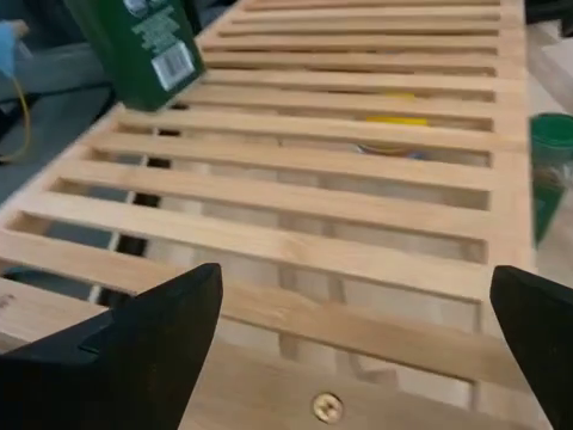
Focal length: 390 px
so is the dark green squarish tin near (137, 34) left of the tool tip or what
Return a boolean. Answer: True
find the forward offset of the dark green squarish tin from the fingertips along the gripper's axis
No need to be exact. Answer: 15 cm
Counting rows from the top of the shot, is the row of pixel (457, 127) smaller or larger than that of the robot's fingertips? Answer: Smaller
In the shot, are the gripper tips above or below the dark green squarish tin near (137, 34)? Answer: Below
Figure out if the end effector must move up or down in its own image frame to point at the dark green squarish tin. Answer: Up
